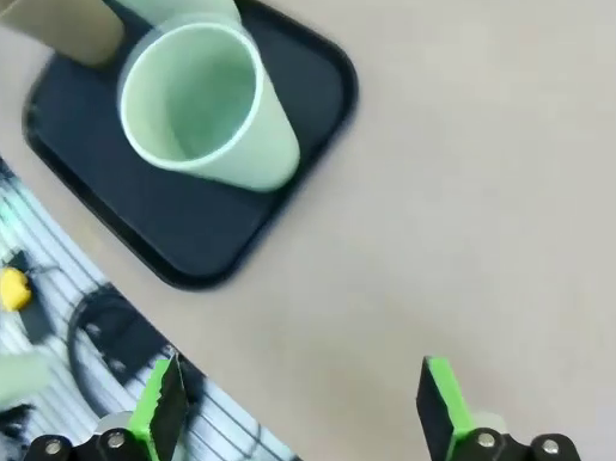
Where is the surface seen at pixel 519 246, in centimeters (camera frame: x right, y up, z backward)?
(18.3, -1.3, -34.5)

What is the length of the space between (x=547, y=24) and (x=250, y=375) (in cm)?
44.2

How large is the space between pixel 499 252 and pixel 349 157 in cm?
15.4

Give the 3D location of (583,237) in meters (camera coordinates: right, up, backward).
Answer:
(0.245, -0.004, -0.334)

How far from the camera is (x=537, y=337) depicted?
336 millimetres

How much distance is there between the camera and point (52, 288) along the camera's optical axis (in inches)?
23.18

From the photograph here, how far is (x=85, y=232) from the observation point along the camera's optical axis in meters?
0.42

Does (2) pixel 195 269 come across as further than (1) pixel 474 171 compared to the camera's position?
Yes

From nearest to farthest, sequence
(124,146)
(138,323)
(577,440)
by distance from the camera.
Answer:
(577,440) < (124,146) < (138,323)

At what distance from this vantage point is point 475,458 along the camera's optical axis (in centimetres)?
9.0

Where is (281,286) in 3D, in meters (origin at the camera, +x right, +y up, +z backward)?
(-0.023, -0.049, -0.380)

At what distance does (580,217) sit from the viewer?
33.5 cm

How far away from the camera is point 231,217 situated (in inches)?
15.28

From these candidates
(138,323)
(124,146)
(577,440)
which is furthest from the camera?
(138,323)

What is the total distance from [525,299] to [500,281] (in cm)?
2.9

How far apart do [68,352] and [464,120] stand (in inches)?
23.94

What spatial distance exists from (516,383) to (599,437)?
0.12 metres

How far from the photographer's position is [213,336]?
38.9cm

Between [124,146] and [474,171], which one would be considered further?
[124,146]

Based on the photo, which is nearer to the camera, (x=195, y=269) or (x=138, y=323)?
(x=195, y=269)

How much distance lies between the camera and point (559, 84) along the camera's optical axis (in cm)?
34.3

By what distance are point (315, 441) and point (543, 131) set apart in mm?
350

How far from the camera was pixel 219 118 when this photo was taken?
36.1 cm
